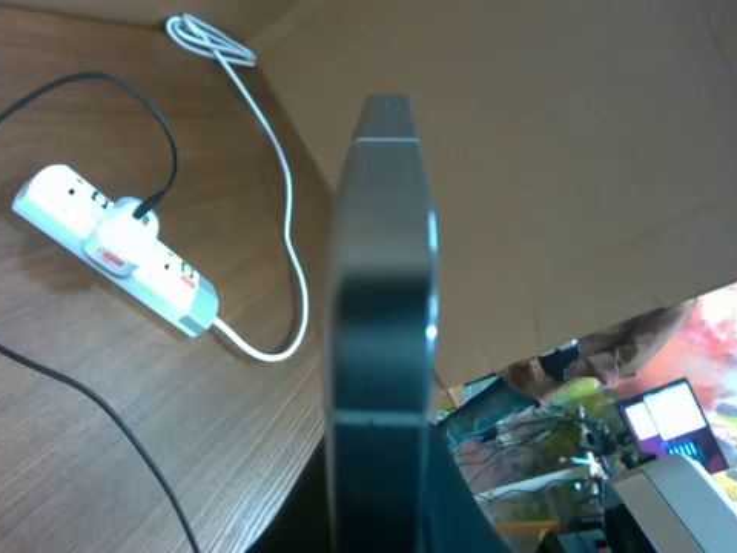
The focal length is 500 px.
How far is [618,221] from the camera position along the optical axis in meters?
0.862

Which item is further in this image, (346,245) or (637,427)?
(637,427)

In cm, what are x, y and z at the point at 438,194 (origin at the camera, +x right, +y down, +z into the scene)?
(13.0, -15.2, 92.4)

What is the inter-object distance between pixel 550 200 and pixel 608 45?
257 mm

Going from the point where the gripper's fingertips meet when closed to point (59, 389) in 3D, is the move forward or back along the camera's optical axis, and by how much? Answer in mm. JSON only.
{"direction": "forward", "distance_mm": 294}

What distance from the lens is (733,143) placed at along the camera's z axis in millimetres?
779

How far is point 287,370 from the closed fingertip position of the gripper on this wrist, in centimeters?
55.9

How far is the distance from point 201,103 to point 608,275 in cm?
74.3

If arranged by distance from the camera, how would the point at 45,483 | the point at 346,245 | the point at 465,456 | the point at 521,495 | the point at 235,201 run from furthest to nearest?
the point at 465,456
the point at 521,495
the point at 235,201
the point at 45,483
the point at 346,245

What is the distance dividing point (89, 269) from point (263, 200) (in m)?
0.331

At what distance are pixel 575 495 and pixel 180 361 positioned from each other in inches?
87.43

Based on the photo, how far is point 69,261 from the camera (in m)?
0.442

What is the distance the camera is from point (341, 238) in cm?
5.2

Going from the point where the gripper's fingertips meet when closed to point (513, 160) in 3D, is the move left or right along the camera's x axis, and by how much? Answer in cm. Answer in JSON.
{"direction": "right", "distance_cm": 25.5}

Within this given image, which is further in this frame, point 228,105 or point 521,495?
point 521,495

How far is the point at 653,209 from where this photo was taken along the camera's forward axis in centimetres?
84.1

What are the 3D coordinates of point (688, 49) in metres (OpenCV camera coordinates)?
(0.490, -0.347, 0.749)

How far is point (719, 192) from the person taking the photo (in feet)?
2.649

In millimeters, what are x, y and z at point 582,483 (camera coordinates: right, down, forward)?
(925, 891, 2121)

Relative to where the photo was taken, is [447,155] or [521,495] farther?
[521,495]

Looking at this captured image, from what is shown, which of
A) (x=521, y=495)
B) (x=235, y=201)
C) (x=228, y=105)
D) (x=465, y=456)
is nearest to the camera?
(x=235, y=201)

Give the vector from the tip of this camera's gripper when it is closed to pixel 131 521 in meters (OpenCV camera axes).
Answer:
(-0.189, 0.161, 0.298)

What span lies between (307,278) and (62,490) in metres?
0.452

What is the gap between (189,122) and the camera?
0.677 m

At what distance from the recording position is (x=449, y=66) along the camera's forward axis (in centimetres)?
84.6

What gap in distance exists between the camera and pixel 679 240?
84.6 centimetres

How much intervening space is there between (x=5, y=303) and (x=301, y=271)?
422mm
